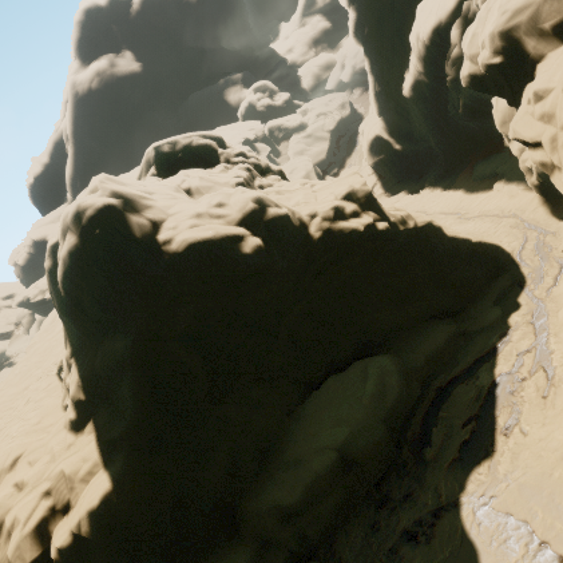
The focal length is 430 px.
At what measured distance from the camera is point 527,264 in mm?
18714

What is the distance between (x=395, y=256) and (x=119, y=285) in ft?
33.5

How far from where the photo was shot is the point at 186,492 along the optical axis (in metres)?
11.8

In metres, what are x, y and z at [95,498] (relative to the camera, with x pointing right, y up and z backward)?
(-4.68, -5.52, -10.66)

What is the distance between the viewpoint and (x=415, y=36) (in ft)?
94.7

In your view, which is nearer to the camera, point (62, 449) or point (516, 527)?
point (516, 527)

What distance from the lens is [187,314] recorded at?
12979mm

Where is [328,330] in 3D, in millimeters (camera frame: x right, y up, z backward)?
(1926, -2067, -17086)

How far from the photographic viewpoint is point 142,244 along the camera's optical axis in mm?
11954

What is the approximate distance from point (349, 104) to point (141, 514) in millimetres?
63436

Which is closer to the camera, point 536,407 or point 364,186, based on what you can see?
point 536,407

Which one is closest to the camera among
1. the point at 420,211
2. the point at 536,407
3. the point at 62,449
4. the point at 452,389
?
the point at 536,407

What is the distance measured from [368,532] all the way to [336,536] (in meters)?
1.00

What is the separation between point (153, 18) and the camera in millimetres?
88577

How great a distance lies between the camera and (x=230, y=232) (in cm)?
1202

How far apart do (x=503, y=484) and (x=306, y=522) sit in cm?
544

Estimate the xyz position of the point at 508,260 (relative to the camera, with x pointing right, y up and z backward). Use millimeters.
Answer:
(10814, 960, -19722)

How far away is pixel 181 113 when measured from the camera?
8054 cm

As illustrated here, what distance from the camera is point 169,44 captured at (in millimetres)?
88305

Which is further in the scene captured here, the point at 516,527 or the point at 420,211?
the point at 420,211

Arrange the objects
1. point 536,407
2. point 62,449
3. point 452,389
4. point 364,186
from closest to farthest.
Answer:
point 536,407 < point 62,449 < point 452,389 < point 364,186

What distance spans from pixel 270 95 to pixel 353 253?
61650 mm

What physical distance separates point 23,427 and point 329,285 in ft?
38.3
